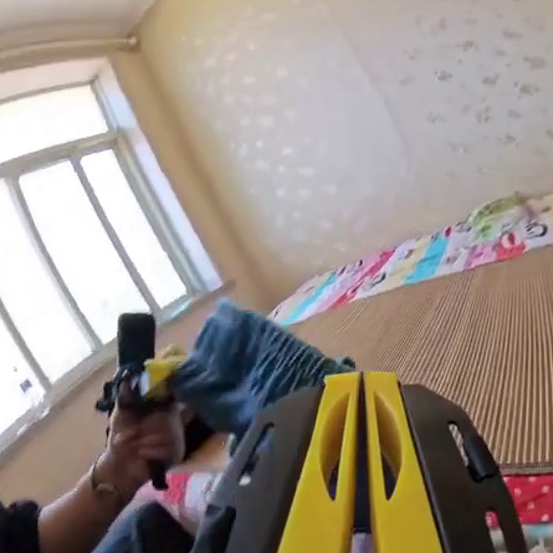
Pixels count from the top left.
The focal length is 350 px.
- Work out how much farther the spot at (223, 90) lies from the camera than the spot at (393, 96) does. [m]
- approx. 0.57 meters
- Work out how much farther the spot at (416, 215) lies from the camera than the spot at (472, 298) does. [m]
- approx. 1.06 meters
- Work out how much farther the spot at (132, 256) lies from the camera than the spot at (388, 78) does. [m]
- approx. 0.64 meters
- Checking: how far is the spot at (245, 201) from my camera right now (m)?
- approx. 2.45 meters
